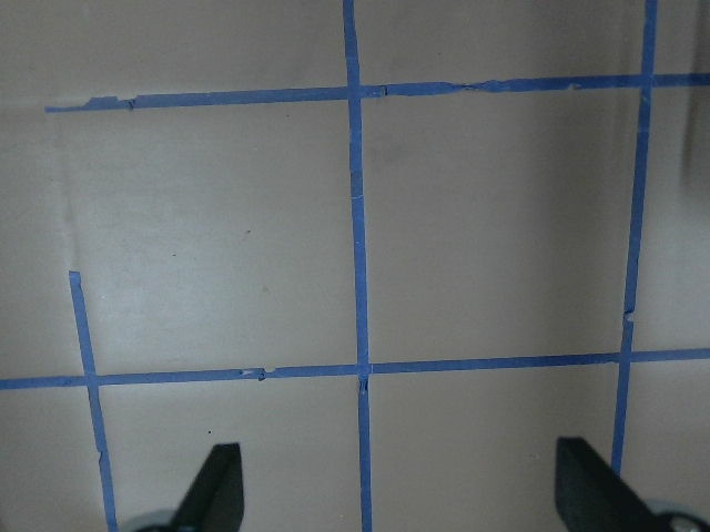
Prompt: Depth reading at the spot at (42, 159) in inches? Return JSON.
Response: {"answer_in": 16.6}

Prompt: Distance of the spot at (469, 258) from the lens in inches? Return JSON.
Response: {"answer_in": 17.6}

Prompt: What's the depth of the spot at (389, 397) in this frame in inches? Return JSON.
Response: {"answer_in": 18.6}

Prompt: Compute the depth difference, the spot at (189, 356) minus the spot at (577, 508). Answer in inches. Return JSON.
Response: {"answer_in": 13.1}

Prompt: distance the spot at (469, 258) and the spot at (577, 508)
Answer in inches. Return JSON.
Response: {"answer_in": 12.8}

